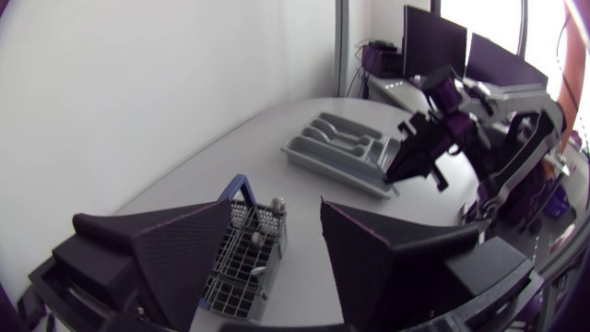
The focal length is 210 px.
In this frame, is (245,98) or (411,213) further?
(245,98)

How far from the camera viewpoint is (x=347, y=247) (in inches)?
2.85

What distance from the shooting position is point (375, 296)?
4.7 centimetres

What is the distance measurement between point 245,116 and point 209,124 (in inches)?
7.49

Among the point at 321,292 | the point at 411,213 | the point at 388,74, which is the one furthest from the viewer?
the point at 388,74

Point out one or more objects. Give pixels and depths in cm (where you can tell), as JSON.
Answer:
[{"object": "drawer organizer", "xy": [336, 147]}, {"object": "cutlery basket", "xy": [234, 267], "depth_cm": 29.6}]

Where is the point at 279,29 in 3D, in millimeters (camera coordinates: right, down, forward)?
(-30, -560, 859)

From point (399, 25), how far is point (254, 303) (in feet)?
7.69

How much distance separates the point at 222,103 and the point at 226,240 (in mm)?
569

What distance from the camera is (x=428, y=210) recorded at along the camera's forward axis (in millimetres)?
475

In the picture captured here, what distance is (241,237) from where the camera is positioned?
339mm

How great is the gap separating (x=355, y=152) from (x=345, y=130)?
0.15 meters

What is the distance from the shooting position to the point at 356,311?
5.8 cm

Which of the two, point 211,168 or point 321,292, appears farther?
point 211,168

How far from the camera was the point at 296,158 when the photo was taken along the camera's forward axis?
0.63 meters

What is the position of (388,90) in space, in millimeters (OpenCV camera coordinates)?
(630, -367, 1143)

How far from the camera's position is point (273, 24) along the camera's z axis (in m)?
0.82

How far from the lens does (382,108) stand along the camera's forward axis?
37.47 inches
